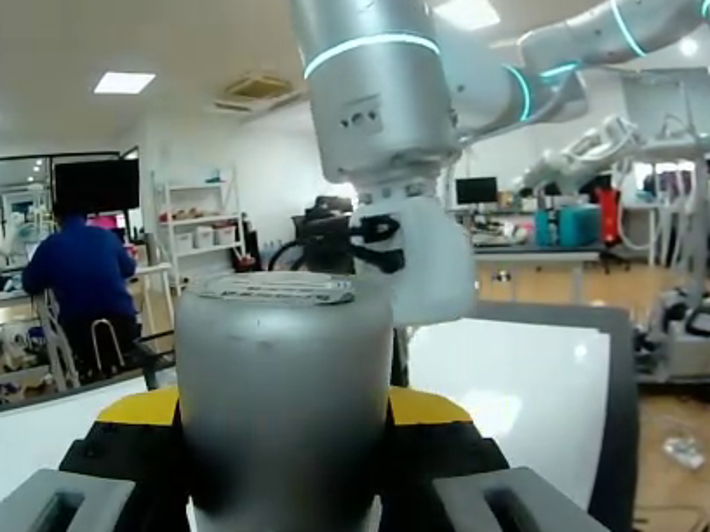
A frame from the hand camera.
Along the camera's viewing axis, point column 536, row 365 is 47.4 cm out.
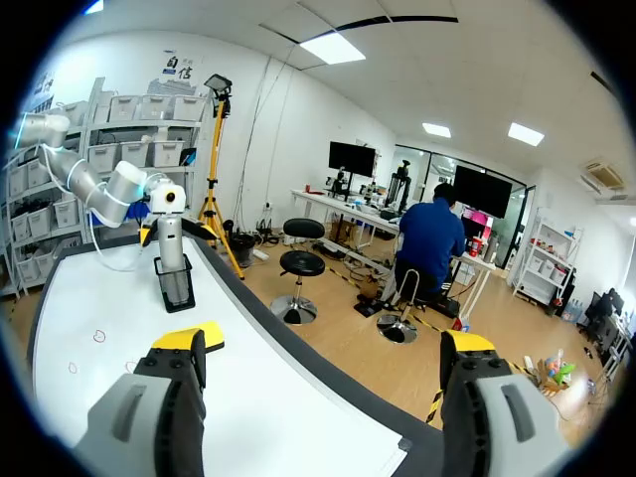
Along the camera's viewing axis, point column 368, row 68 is 202.4 cm out.
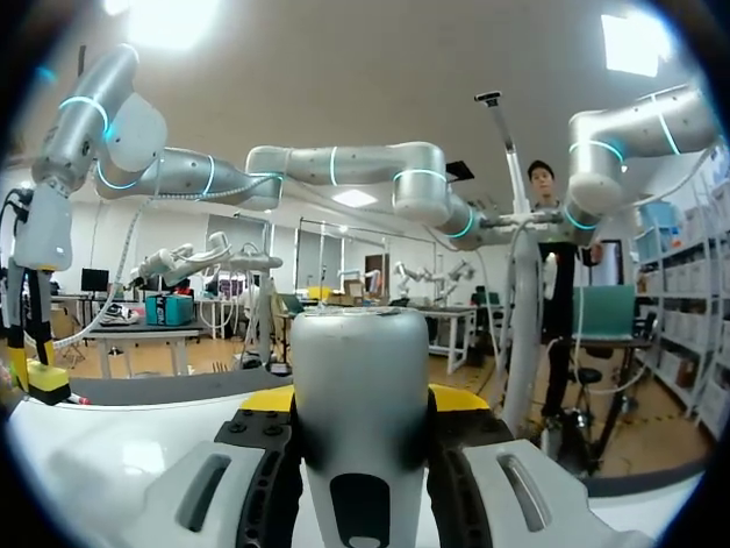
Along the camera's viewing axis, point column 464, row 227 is 66.2 cm out.
